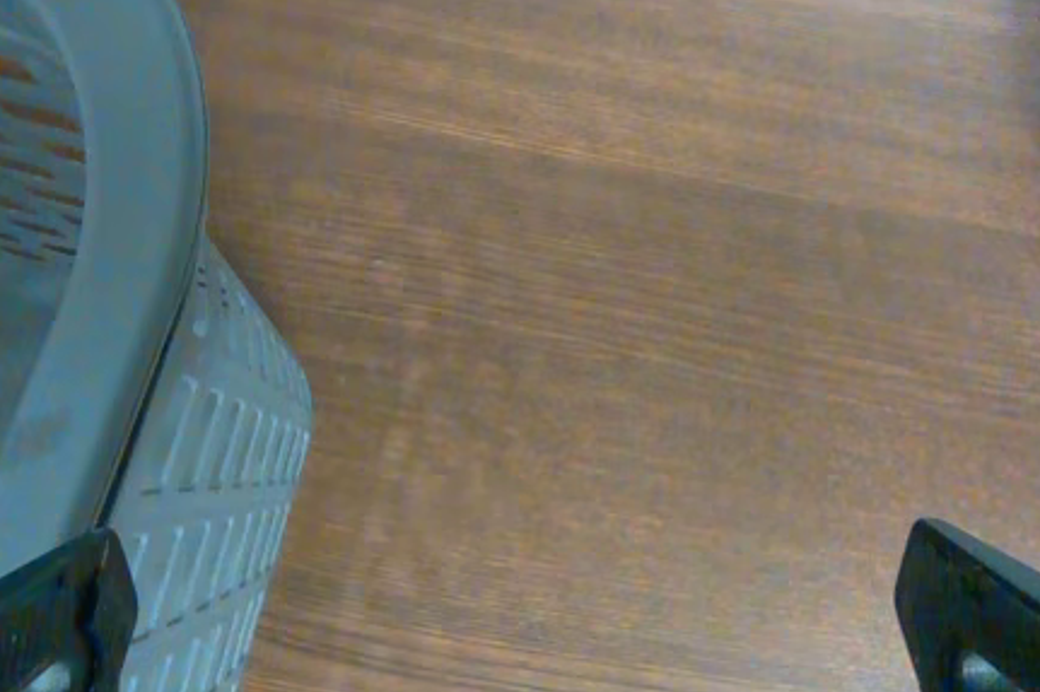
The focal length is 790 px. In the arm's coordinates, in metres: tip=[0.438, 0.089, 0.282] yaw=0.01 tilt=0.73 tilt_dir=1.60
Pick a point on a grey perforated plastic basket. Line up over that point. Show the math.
Grey perforated plastic basket: at (6, 317)
Going straight down, the gripper lands at: (528, 529)
Offset right in the image ≈ -0.258 m
Offset up in the image ≈ 0.097 m
Image right, in the arm's axes = (cos(yaw), sin(yaw)) = (cos(0.01), sin(0.01)) = (1.000, 0.010)
Image up, in the arm's axes = (-sin(yaw), cos(yaw)) = (-0.010, 1.000)
Move = offset right * image right + offset up * image up = -0.258 * (1.000, 0.010) + 0.097 * (-0.010, 1.000) = (-0.259, 0.094) m
New position = tip + move = (0.438, 0.089) + (-0.259, 0.094) = (0.179, 0.183) m
Distance to move = sqrt((-0.259)^2 + 0.094^2) = 0.276 m
Lined up already (within 0.02 m)? 0.276 >= 0.02, so no
